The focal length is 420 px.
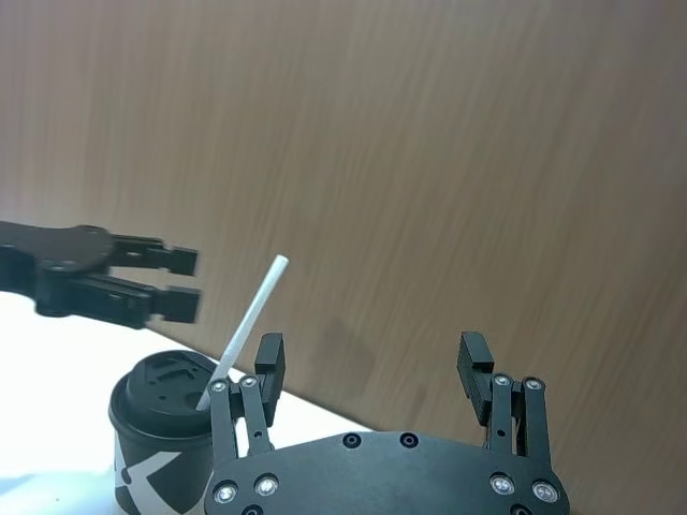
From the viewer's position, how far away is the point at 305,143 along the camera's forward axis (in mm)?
441

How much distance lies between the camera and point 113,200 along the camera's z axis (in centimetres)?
53.0

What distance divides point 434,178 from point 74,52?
462 millimetres

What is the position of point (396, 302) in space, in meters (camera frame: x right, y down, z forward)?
(0.053, 0.047, 0.442)

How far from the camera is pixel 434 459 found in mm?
108

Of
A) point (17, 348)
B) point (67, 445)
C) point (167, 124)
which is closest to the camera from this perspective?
point (67, 445)

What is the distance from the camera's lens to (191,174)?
0.489 m

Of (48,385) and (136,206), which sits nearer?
(48,385)

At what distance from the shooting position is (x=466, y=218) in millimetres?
406

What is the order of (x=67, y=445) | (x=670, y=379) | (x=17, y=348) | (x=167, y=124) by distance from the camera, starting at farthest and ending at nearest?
1. (x=167, y=124)
2. (x=17, y=348)
3. (x=670, y=379)
4. (x=67, y=445)

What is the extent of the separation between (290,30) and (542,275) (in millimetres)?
345

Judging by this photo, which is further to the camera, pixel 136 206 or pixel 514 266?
pixel 136 206

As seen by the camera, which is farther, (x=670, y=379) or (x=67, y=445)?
(x=670, y=379)

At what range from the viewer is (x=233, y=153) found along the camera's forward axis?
0.468 m

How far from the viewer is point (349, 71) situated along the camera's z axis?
413 millimetres

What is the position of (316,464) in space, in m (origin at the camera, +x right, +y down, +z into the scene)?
(-0.008, 0.053, 0.108)

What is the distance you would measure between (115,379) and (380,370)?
0.906 ft

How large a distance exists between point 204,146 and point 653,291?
1.547 ft

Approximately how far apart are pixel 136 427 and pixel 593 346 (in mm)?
387

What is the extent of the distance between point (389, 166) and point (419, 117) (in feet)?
0.178

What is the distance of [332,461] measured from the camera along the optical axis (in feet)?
0.356

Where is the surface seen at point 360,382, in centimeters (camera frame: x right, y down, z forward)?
(1.6, 14.0, 47.3)

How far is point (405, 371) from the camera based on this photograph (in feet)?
1.489
